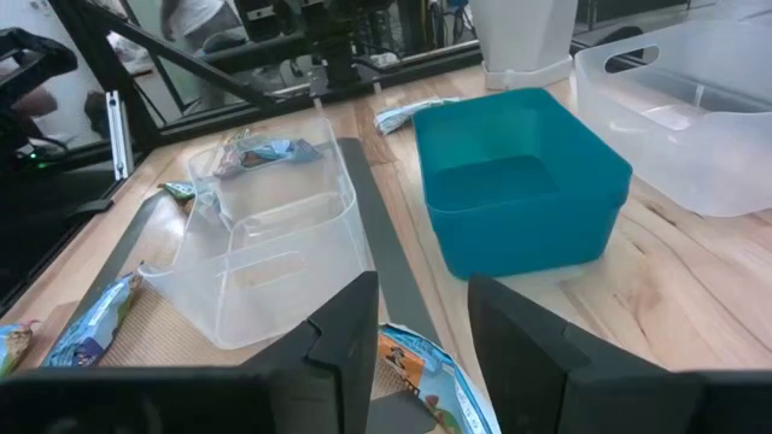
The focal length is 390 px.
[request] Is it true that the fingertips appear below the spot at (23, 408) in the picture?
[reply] Nope.
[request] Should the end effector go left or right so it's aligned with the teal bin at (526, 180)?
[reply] right
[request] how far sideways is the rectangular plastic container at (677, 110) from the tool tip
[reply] 28.4 cm to the right or so.
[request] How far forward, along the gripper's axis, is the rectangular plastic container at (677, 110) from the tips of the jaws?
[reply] I'd say 31.5 cm.
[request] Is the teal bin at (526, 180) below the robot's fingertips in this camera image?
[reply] Nope.
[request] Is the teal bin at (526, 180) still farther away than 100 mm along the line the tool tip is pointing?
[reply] Yep.
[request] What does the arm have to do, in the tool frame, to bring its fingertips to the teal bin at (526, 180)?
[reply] It's 11.8 cm to the right, 3.9 cm down and 26.1 cm forward in the gripper's frame.
